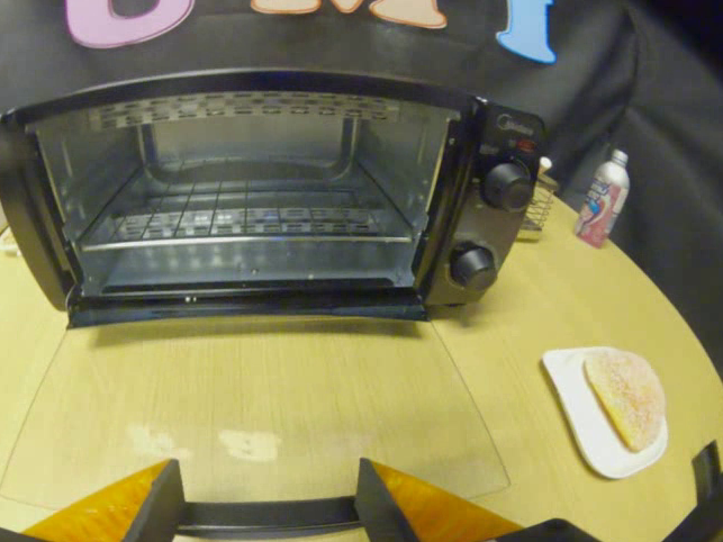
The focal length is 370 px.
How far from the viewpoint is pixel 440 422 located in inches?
8.52

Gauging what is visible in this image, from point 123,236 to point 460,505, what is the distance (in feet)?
0.887

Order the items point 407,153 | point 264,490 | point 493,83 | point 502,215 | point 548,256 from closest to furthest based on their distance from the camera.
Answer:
point 264,490
point 502,215
point 407,153
point 548,256
point 493,83

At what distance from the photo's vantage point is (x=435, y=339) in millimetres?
284

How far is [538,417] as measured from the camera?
23.6 cm

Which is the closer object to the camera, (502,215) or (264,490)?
(264,490)

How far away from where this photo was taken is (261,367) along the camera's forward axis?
222 mm

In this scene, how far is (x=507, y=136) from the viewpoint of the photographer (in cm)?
20.3

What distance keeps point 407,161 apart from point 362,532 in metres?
0.286

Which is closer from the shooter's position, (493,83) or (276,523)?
(276,523)

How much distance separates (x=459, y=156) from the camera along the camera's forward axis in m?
0.215

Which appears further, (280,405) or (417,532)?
(280,405)

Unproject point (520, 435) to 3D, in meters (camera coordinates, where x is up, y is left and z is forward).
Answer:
(-0.123, -0.119, 0.219)

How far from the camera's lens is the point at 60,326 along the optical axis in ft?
0.677

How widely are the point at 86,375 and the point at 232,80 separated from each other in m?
0.221

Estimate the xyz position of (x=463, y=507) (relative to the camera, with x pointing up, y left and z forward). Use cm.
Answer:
(-8.4, -3.9, 9.3)

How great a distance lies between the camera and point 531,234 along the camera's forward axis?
50.5 centimetres

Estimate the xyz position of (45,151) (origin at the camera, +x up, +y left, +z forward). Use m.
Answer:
(0.086, 0.160, 0.134)

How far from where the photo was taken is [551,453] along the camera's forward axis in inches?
8.25

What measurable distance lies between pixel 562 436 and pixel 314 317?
0.735 feet

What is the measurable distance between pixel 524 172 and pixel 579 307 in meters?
0.261

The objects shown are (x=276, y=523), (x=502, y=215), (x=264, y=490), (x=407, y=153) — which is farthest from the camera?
(x=407, y=153)

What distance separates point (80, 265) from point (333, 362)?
0.187 meters
